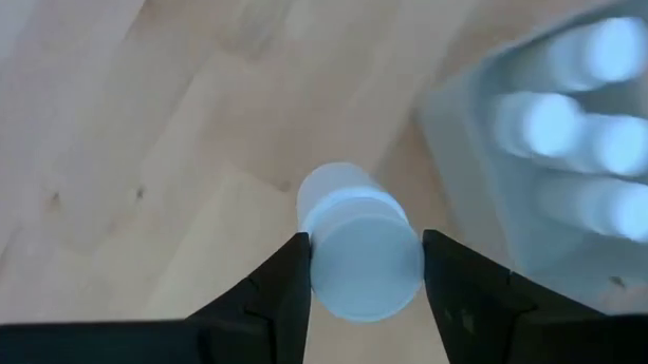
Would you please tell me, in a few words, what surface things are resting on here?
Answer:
A light wooden surface
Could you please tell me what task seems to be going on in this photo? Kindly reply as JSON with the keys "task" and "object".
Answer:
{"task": "moving a bottle-like object to or from a box of similar ones", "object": "white bottle-like object"}
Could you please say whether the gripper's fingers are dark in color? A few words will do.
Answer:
Yes, they are dark.
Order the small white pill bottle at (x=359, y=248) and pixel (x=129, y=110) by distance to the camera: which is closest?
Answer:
The small white pill bottle at (x=359, y=248).
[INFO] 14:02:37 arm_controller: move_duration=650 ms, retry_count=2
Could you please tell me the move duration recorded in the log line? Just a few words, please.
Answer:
650 ms
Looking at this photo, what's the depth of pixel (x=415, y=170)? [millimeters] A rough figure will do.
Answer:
257 millimetres.
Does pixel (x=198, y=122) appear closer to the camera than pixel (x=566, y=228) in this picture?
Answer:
Yes.
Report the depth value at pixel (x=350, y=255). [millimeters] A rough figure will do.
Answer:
101 millimetres.
